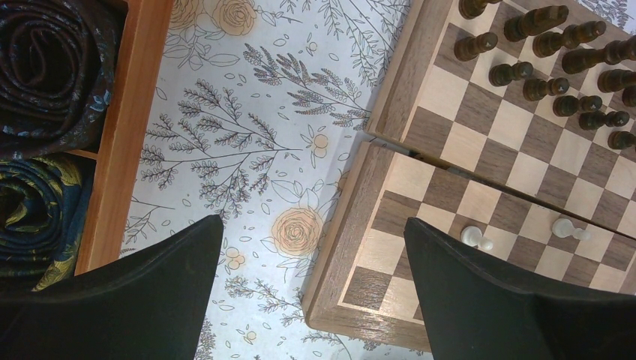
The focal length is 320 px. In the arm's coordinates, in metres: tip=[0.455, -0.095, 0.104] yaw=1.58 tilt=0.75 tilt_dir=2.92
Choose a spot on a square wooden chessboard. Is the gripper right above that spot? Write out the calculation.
Square wooden chessboard: pixel (361, 303)
Going straight down, the gripper lands at: (290, 189)
Gap right in the image ≈ 0.049 m
Gap up in the image ≈ -0.085 m
Image right, in the arm's axes = (cos(yaw), sin(yaw)) = (cos(1.58), sin(1.58)) = (-0.009, 1.000)
Image up, in the arm's axes = (-sin(yaw), cos(yaw)) = (-1.000, -0.009)
Move = gap right · image right + gap up · image up = 0.049 · (-0.009, 1.000) + (-0.085) · (-1.000, -0.009) = (0.085, 0.050) m
New position = tip + move = (0.455, -0.095) + (0.085, 0.050) = (0.540, -0.045) m
Length of the move = √(0.085² + 0.050²) = 0.099 m
Lined up (within 0.02 m)? 0.099 ≥ 0.02, so no
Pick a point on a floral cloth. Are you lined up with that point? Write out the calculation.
Floral cloth: pixel (274, 65)
Going straight down, the gripper lands at: (290, 189)
Gap right in the image ≈ -0.010 m
Gap up in the image ≈ 0.088 m
Image right, in the arm's axes = (cos(yaw), sin(yaw)) = (cos(1.58), sin(1.58)) = (-0.009, 1.000)
Image up, in the arm's axes = (-sin(yaw), cos(yaw)) = (-1.000, -0.009)
Move = gap right · image right + gap up · image up = -0.010 · (-0.009, 1.000) + 0.088 · (-1.000, -0.009) = (-0.088, -0.011) m
New position = tip + move = (0.455, -0.095) + (-0.088, -0.011) = (0.367, -0.106) m
Length of the move = √((-0.088)² + (-0.011)²) = 0.089 m
Lined up (within 0.02 m)? 0.089 ≥ 0.02, so no
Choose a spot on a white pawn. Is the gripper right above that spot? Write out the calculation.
White pawn: pixel (564, 229)
Going straight down, the gripper lands at: (290, 189)
Gap right in the image ≈ 0.218 m
Gap up in the image ≈ -0.035 m
Image right, in the arm's axes = (cos(yaw), sin(yaw)) = (cos(1.58), sin(1.58)) = (-0.009, 1.000)
Image up, in the arm's axes = (-sin(yaw), cos(yaw)) = (-1.000, -0.009)
Move = gap right · image right + gap up · image up = 0.218 · (-0.009, 1.000) + (-0.035) · (-1.000, -0.009) = (0.033, 0.218) m
New position = tip + move = (0.455, -0.095) + (0.033, 0.218) = (0.488, 0.123) m
Length of the move = √(0.033² + 0.218²) = 0.220 m
Lined up (within 0.02 m)? 0.220 ≥ 0.02, so no
